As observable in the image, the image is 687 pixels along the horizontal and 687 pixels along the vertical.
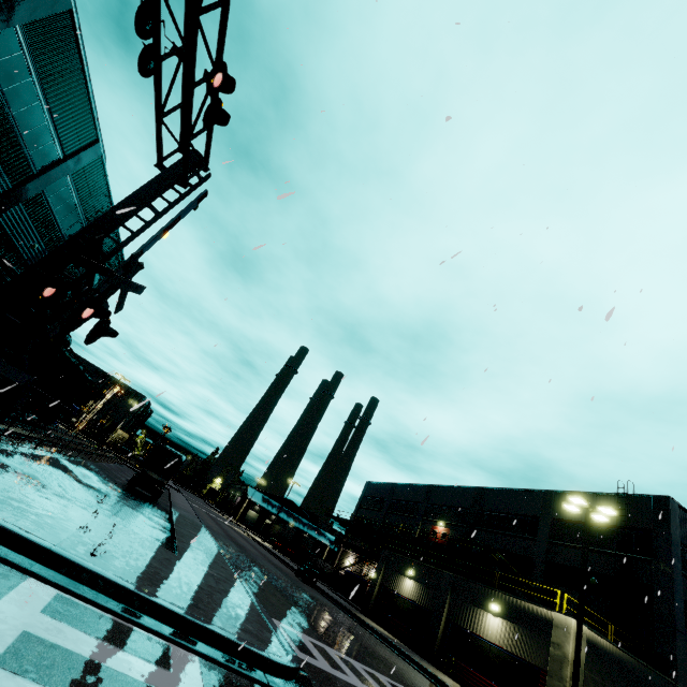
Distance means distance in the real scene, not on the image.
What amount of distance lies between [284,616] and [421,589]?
54.8 feet

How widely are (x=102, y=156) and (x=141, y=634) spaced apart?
26061 mm

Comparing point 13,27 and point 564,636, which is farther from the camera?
point 564,636

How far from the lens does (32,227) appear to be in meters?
20.7

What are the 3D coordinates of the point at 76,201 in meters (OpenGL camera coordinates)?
(-17.47, 9.32, -22.50)

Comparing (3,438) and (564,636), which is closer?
(3,438)

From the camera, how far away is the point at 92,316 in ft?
23.3

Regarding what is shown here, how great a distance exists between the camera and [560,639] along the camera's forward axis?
16.1 metres

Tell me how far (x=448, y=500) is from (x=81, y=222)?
43.2 metres

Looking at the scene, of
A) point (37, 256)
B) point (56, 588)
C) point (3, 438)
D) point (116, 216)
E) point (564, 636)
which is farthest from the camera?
point (37, 256)

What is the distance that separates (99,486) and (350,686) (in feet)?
55.4

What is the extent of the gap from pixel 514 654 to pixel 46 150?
35908 mm

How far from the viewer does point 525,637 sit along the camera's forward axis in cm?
1750

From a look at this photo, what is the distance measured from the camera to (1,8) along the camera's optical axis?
12.7 meters

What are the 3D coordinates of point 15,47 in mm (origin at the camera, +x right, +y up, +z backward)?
(-13545, 12215, -14188)

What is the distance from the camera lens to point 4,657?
3344 mm

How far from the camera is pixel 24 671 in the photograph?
3311 millimetres

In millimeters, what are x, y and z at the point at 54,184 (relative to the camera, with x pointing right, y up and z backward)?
(-17054, 9397, -20250)

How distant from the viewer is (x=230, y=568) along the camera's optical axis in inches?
531

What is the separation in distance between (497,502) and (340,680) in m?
30.1

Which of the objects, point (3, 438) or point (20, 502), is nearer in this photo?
point (20, 502)

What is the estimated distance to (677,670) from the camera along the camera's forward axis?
18016 mm

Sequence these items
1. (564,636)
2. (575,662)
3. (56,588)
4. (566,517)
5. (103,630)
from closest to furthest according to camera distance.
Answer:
(103,630), (56,588), (575,662), (564,636), (566,517)
